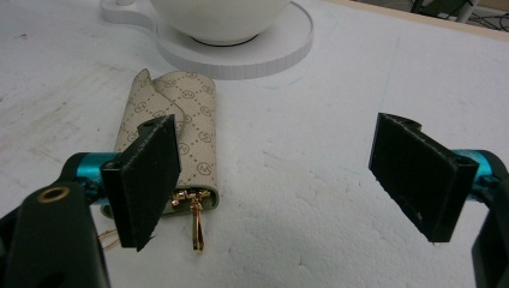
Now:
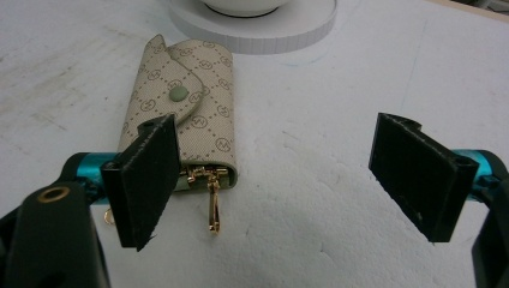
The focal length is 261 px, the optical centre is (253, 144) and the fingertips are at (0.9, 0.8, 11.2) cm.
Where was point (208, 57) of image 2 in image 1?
[190, 86]
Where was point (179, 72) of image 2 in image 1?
[162, 104]
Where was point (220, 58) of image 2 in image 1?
[202, 87]
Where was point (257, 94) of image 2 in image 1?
[239, 117]
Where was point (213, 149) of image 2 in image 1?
[194, 173]
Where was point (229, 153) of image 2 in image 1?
[210, 176]
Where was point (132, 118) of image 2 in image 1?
[120, 148]
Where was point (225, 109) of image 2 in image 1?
[206, 135]
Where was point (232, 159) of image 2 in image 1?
[213, 181]
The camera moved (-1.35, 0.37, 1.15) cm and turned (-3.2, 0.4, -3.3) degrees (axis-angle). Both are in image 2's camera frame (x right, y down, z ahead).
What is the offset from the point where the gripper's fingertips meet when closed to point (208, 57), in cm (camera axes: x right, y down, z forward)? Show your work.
In image 1: (190, 86)
Lens distortion: small
Without the rotation = (190, 86) rotated by (3.2, -0.4, 3.3) degrees = (191, 67)
Disparity in x = 191 - 208 = -17 px
Pixels from centre = 191 - 253 = -62 px
Depth = (focal length * move right - pixels from centre * move ahead) / disparity = (261 * (-1.35) - (-62) * 1.15) / (-17) = (-352.35 - (-71.3)) / (-17) = -281.05 / (-17) = 16.5 cm
Right of the camera = (x - centre x) * depth / focal length = (208 - 253) * 16.5 / 261 = -2.8 cm
Down from the camera = (y - centre y) * depth / focal length = (57 - 144) * 16.5 / 261 = -5.5 cm
From the fingertips = (right, down, depth) - fingertips = (-2.8, -5.5, 16.5) - (0.9, 0.8, 11.2) = (-3.7, -6.3, 5.3) cm
Would closing now pinch that exact spot? no
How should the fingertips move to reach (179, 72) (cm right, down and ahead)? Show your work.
In image 1: (162, 104)
Lens distortion: small
Without the rotation = (162, 104) rotated by (3.2, -0.4, 3.3) degrees = (162, 84)
Disparity in x = 162 - 179 = -17 px
Pixels from centre = 162 - 253 = -91 px
Depth = (focal length * move right - pixels from centre * move ahead) / disparity = (261 * (-1.35) - (-91) * 1.15) / (-17) = (-352.35 - (-104.65)) / (-17) = -247.7 / (-17) = 14.6 cm
Right of the camera = (x - centre x) * depth / focal length = (179 - 253) * 14.6 / 261 = -4.1 cm
Down from the camera = (y - centre y) * depth / focal length = (72 - 144) * 14.6 / 261 = -4.0 cm
From the fingertips = (right, down, depth) - fingertips = (-4.1, -4.0, 14.6) - (0.9, 0.8, 11.2) = (-5.0, -4.8, 3.4) cm
Would closing now pinch that exact spot? no
